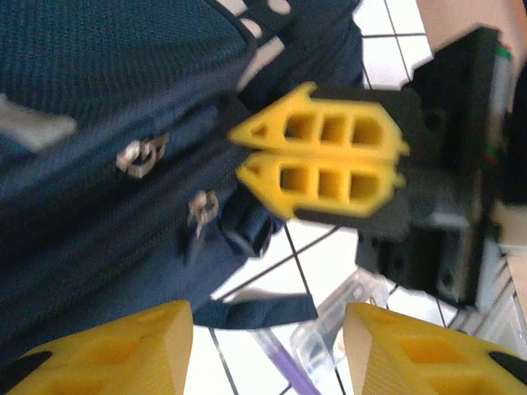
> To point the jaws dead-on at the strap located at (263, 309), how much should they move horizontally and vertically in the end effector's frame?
0.1 centimetres left / 12.9 centimetres down
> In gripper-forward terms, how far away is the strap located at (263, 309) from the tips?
Around 13.2 centimetres
